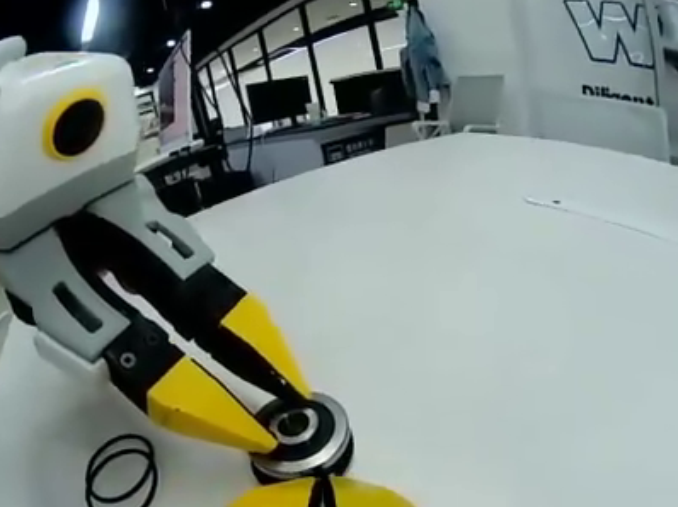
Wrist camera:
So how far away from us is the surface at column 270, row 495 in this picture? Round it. approx. 3 in
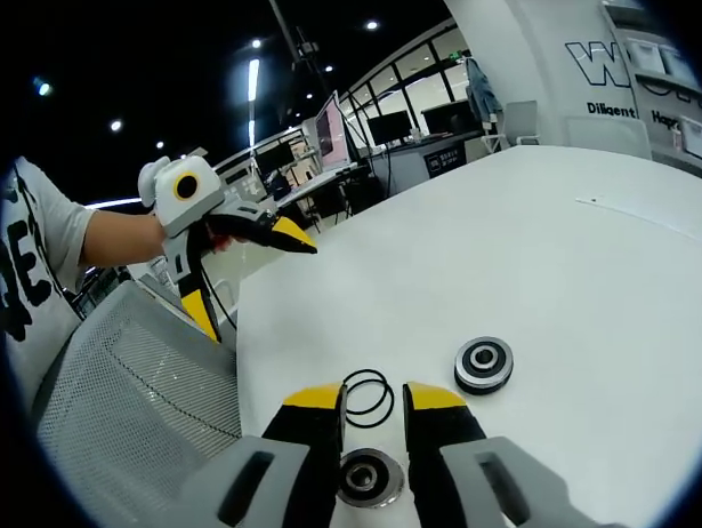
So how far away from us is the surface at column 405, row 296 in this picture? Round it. approx. 10 in
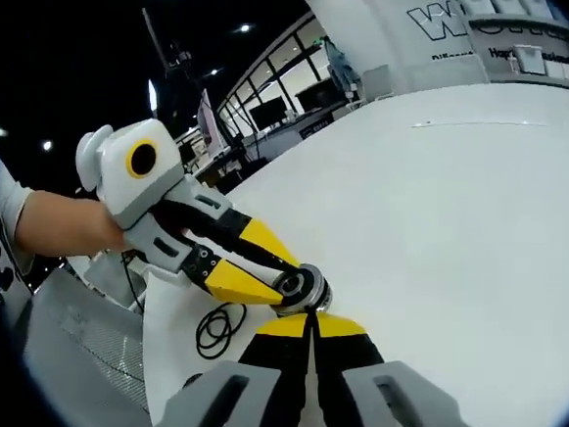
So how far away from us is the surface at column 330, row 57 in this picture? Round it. approx. 73 in
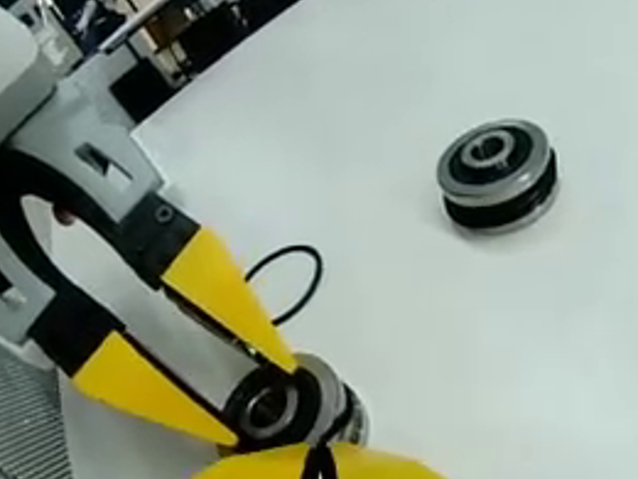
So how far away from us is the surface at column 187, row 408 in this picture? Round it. approx. 5 in
